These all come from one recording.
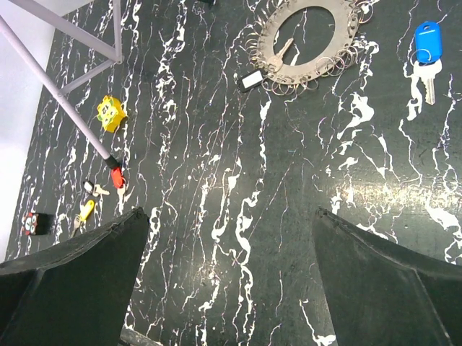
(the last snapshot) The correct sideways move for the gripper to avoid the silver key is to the left.
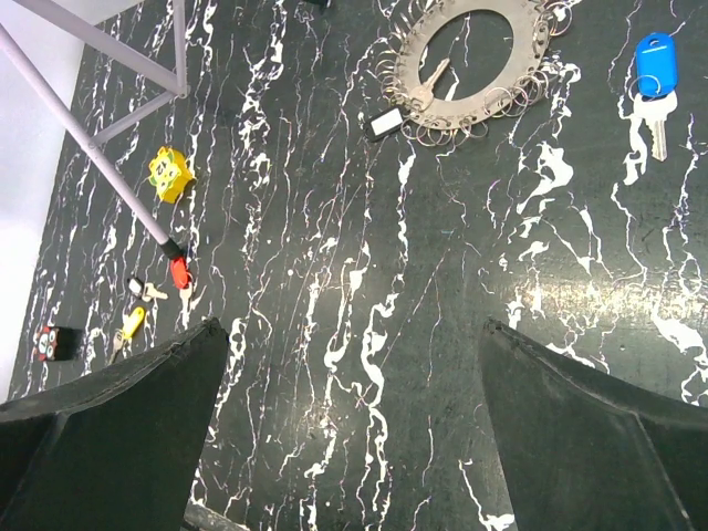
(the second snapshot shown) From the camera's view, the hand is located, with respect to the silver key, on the left.
